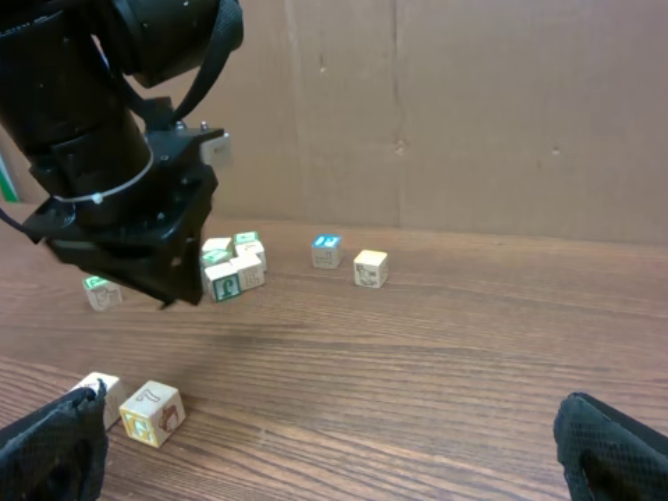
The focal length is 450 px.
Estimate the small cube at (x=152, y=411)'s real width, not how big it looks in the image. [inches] Approximately 1.9 in.
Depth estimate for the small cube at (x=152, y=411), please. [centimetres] Approximately 31.5 cm.
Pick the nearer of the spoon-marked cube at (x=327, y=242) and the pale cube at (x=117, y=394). The pale cube.
